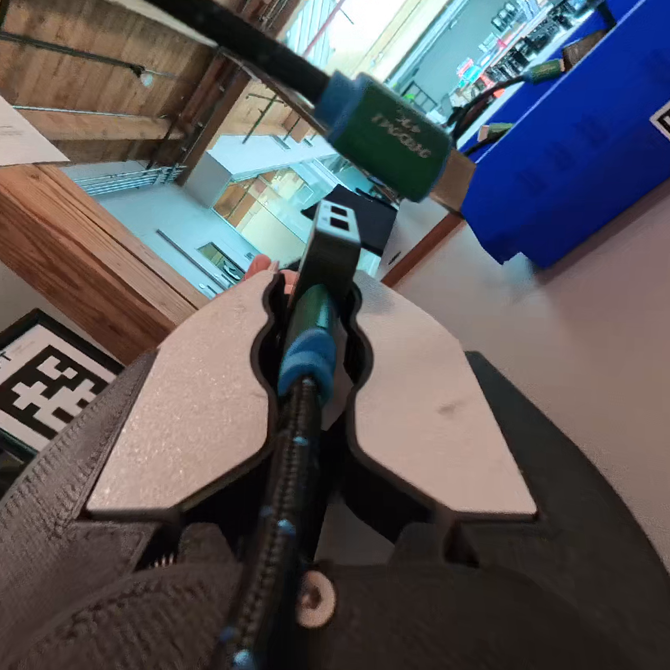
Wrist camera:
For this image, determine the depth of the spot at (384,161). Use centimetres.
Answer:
9.6
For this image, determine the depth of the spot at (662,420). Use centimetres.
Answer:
18.1
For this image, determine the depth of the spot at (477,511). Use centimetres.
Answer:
6.7
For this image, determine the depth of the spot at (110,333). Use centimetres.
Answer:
89.9
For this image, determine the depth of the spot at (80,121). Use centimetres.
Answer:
363.7
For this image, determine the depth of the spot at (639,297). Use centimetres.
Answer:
24.1
